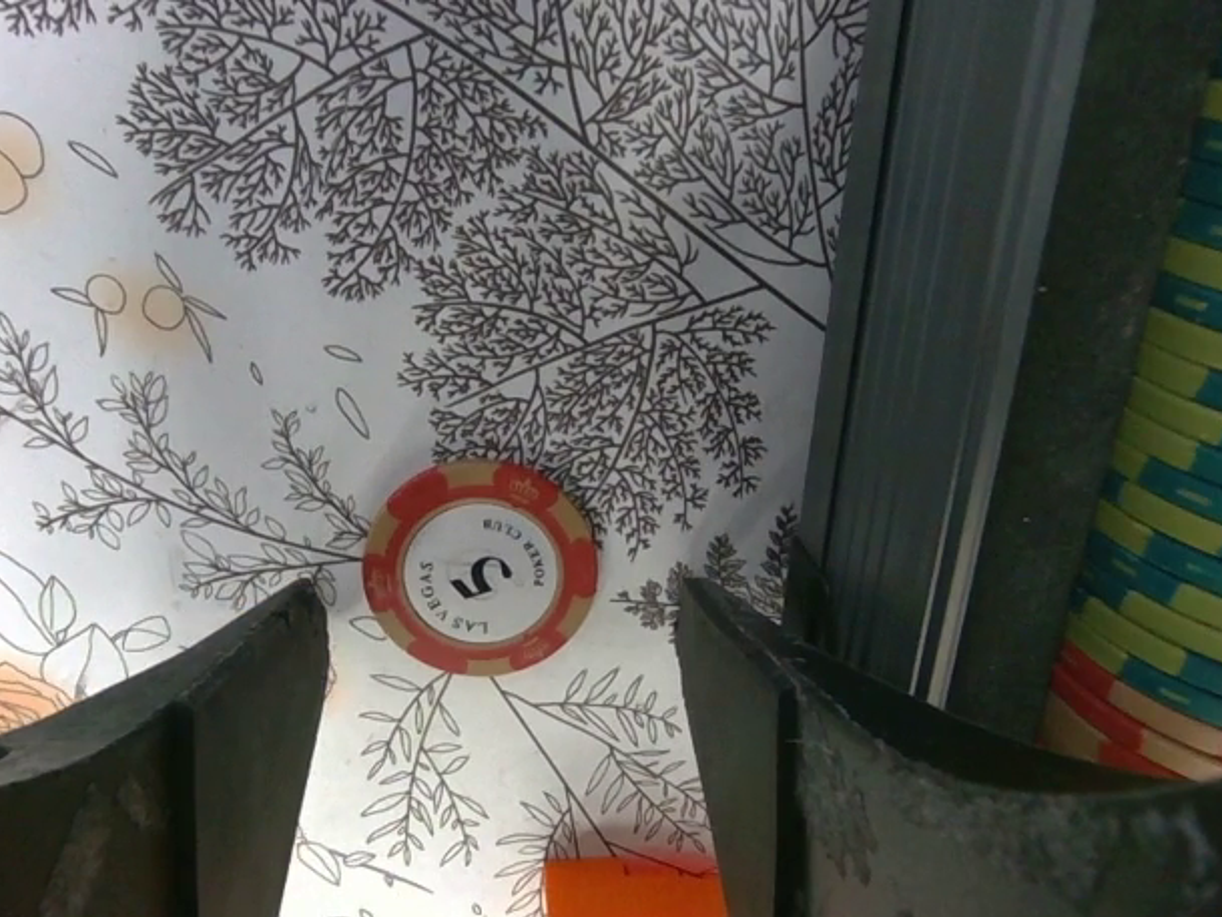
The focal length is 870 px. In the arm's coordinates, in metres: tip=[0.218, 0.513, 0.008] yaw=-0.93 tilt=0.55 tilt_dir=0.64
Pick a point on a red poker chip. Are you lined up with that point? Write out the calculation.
Red poker chip: pixel (482, 552)
Where the gripper would land: (501, 596)
Error right in the picture ≈ -0.003 m
Error up in the picture ≈ 0.008 m
Picture right, in the arm's axes = (cos(yaw), sin(yaw)) = (cos(-0.93), sin(-0.93)) = (0.598, -0.802)
Picture up, in the arm's axes = (-sin(yaw), cos(yaw)) = (0.802, 0.598)
Move = error right × picture right + error up × picture up = -0.003 × (0.598, -0.802) + 0.008 × (0.802, 0.598) = (0.005, 0.007) m
Goal = tip + move = (0.218, 0.513) + (0.005, 0.007) = (0.223, 0.520) m
Distance to move = √(0.005² + 0.007²) = 0.009 m
Lined up (within 0.02 m)? 0.009 < 0.02, so yes
